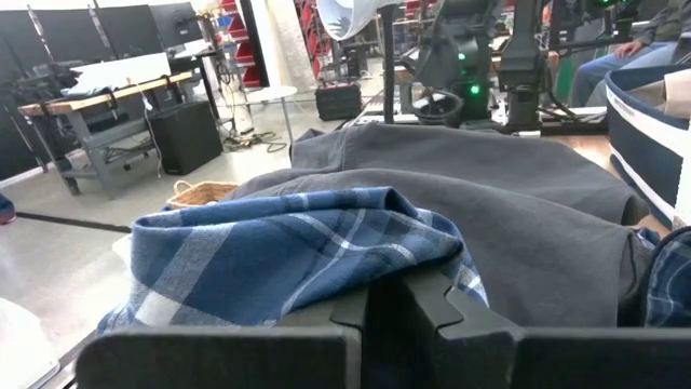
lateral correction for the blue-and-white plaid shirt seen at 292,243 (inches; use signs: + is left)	1
